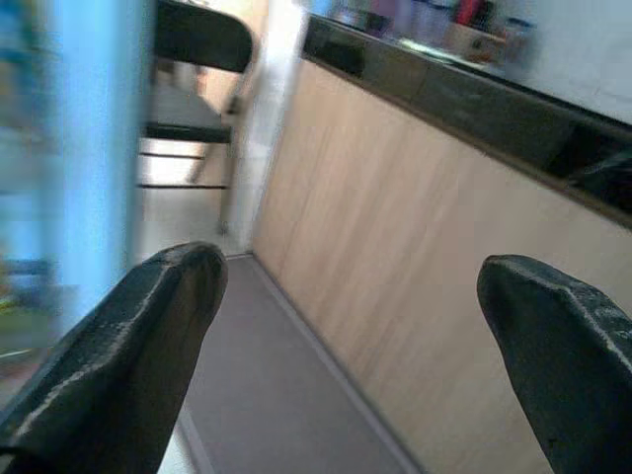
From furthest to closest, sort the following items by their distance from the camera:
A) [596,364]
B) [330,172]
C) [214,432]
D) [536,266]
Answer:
[330,172], [214,432], [536,266], [596,364]

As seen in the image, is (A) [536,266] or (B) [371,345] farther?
(B) [371,345]

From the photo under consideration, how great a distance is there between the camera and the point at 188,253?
0.08 meters

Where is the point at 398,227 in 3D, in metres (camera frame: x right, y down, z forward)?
(0.195, -0.011, 0.953)

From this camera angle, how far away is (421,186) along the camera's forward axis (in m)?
0.90

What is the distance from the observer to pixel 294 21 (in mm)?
1173

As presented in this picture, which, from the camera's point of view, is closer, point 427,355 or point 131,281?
point 131,281

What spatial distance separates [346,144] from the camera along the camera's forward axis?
41.83 inches

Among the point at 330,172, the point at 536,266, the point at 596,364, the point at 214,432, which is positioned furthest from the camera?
the point at 330,172

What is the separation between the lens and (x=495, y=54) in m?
1.11

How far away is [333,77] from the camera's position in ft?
3.54

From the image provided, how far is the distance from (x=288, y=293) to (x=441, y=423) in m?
0.60

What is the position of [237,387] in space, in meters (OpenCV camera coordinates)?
(-0.188, 0.368, 0.946)

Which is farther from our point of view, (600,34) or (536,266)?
(600,34)

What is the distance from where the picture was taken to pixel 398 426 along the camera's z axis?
0.99m

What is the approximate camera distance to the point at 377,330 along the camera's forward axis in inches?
40.24

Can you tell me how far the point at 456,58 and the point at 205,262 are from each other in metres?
1.22

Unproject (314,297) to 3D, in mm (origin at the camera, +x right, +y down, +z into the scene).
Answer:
(-7, 197, 1204)

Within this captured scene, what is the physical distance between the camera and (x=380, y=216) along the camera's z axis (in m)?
0.99

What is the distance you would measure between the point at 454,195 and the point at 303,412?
61.1 centimetres

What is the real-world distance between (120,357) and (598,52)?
1.16 meters

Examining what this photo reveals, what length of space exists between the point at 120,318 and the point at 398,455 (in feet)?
3.41

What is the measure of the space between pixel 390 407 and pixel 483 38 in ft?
3.42
